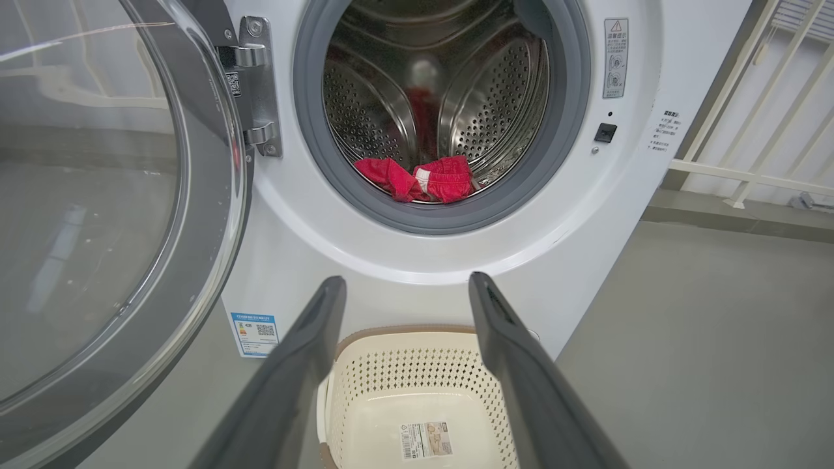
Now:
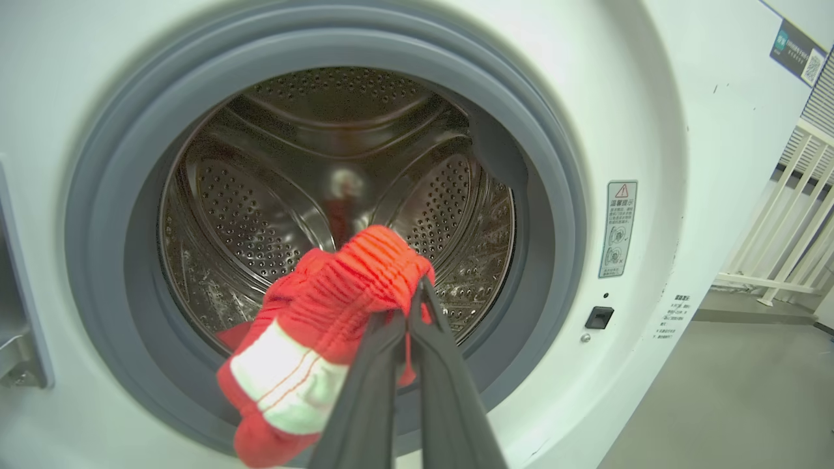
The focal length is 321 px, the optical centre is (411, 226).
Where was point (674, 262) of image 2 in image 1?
[660, 81]
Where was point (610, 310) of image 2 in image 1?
[614, 126]
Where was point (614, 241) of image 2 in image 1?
[613, 67]
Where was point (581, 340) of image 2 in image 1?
[592, 152]
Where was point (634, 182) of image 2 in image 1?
[626, 19]
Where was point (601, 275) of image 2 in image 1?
[604, 96]
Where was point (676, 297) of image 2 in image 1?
[665, 112]
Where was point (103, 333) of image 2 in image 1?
[310, 118]
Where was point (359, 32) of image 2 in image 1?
out of view
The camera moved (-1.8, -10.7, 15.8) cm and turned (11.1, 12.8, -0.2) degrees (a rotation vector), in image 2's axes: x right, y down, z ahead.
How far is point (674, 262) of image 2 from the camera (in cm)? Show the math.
Match in image 1: (660, 81)
Lens distortion: too large to triangulate
Depth ~ 23.2 cm
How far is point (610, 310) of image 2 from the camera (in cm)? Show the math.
Match in image 1: (614, 126)
Lens distortion: small
Corrected for the turn = (614, 126) rotated by (-11.1, -12.8, 0.2) degrees = (520, 198)
Disparity in y = 198 - 310 = -112 px
Pixels from centre = 198 - 226 = -28 px
Depth = (focal length * move down - pixels from centre * move ahead) / disparity = (321 * (-10.7) - (-28) * 15.8) / (-112) = (-3434.7 - (-442.4)) / (-112) = -2992.3 / (-112) = 26.7 cm
